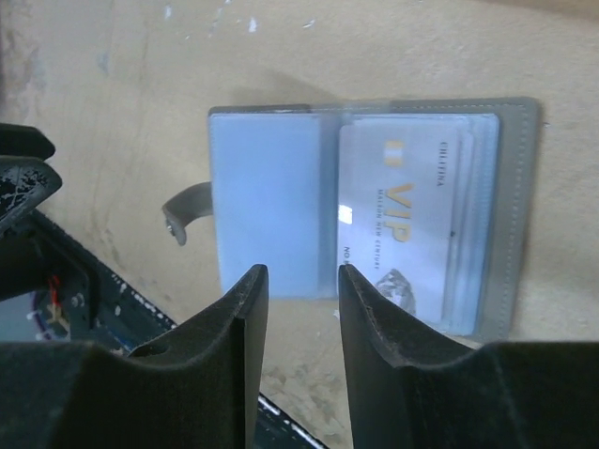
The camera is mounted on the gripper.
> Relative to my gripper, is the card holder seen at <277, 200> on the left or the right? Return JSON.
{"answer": "left"}
